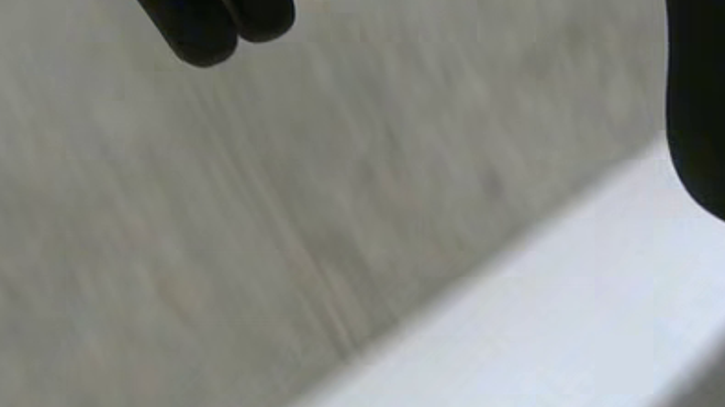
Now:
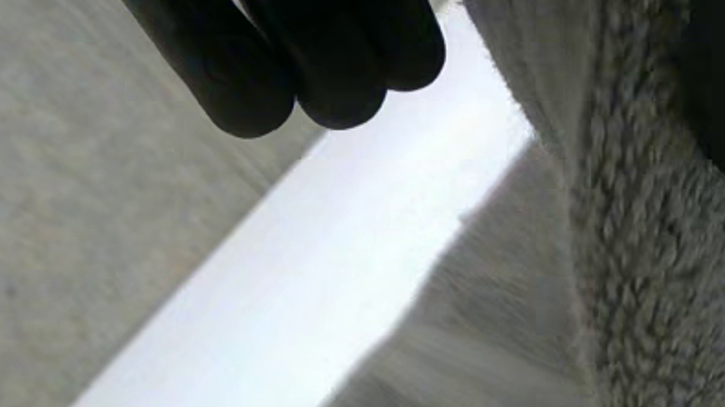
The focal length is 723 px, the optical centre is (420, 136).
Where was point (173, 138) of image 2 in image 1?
[279, 288]
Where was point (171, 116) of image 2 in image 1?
[283, 265]
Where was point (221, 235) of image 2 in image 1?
[298, 400]
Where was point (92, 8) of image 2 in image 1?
[239, 147]
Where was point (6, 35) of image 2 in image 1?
[157, 156]
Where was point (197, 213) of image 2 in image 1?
[281, 371]
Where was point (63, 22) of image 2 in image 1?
[210, 155]
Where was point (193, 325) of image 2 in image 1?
out of view
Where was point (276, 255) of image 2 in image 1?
out of view
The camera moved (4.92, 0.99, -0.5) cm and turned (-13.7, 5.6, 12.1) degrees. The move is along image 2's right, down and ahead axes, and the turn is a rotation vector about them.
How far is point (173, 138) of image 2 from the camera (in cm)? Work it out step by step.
Match in image 1: (279, 288)
Lens distortion: small
Corrected for the turn = (279, 288) rotated by (13.7, -5.6, -12.1) degrees = (226, 149)
Parallax in x = 226 − 173 = 53 px
Pixels from centre = 226 − 420 = -194 px
Depth = (focal length × move right − pixels from centre × move ahead) ÷ parallax = (723 × 4.92 − (-194) × (-0.5)) ÷ 53 = (3557.16 − 97) ÷ 53 = 3460.16 ÷ 53 = 65.3 cm
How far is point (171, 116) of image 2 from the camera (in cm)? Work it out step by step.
Match in image 1: (283, 265)
Lens distortion: small
Corrected for the turn = (283, 265) rotated by (13.7, -5.6, -12.1) degrees = (224, 126)
Parallax in x = 224 − 171 = 53 px
Pixels from centre = 224 − 420 = -196 px
Depth = (focal length × move right − pixels from centre × move ahead) ÷ parallax = (723 × 4.92 − (-196) × (-0.5)) ÷ 53 = (3557.16 − 98) ÷ 53 = 3459.16 ÷ 53 = 65.3 cm
